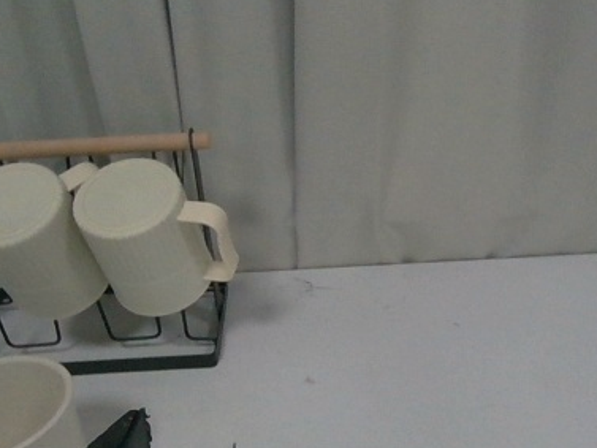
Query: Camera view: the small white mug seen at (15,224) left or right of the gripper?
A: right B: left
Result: B
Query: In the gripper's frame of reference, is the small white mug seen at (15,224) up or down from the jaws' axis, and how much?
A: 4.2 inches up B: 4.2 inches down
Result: B
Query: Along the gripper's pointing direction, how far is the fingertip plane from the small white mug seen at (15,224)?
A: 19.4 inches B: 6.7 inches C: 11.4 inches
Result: C
